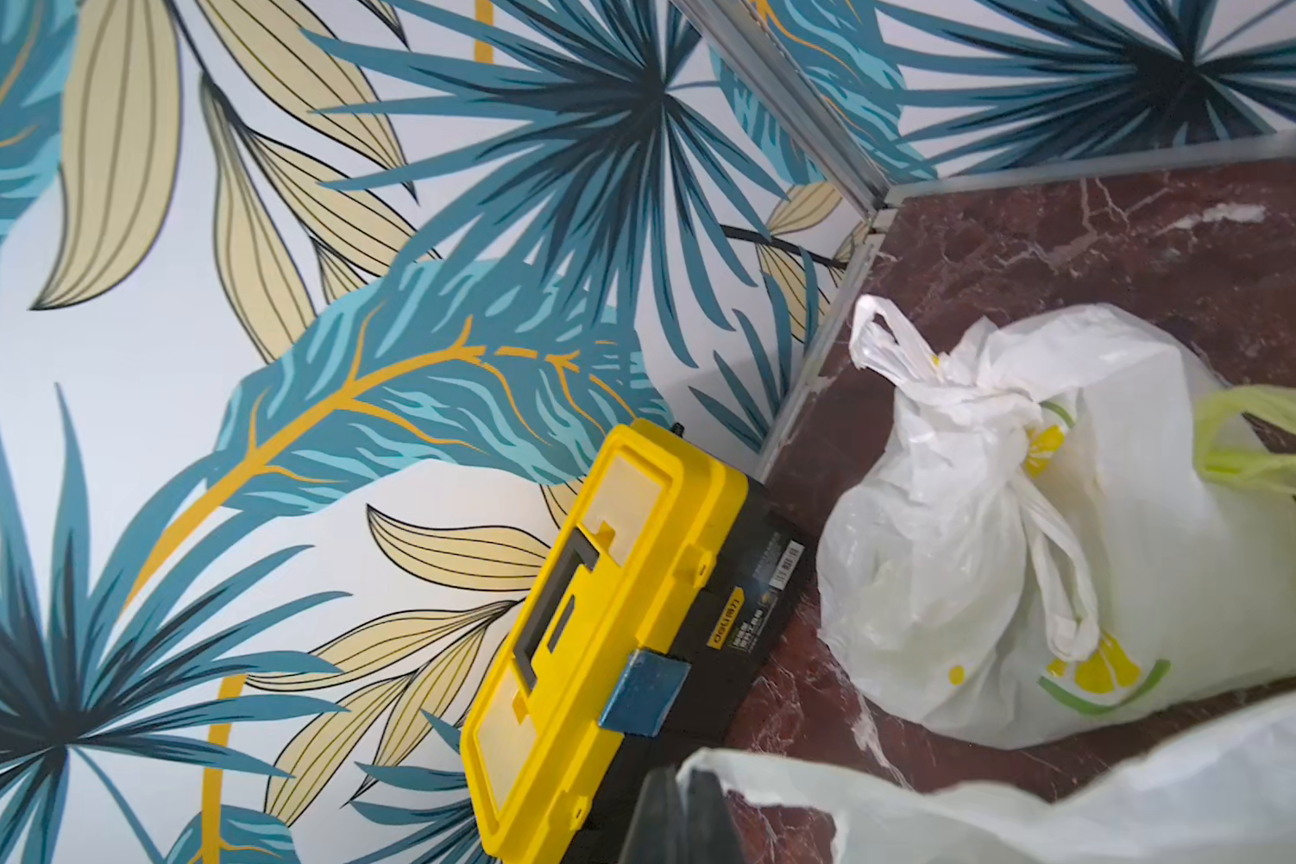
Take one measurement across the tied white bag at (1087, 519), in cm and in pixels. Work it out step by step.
True size ≈ 21.7 cm
Edge pixels: (1079, 729), (1096, 305)
Apparent size = √((1096 − 1079)² + (729 − 305)²) = 424 px
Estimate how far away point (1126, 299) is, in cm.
41.9
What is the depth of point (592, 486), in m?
0.54
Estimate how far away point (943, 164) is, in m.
0.60
